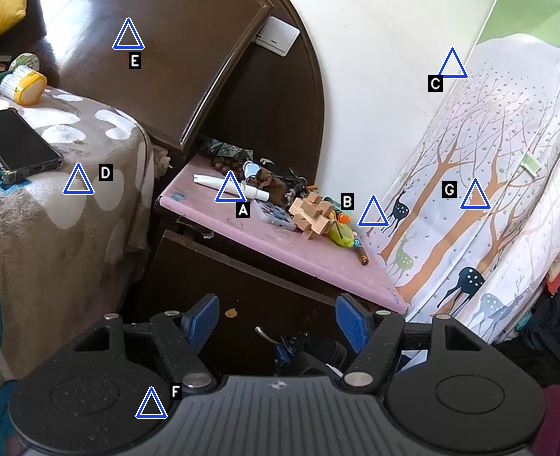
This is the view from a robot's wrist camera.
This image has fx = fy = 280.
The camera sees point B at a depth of 0.81 m.
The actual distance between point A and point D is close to 0.26 m.
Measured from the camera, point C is 0.61 m away.
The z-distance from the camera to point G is 0.44 m.
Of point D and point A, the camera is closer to point D.
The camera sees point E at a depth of 0.40 m.
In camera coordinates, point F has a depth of 0.05 m.
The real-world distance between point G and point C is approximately 0.49 m.
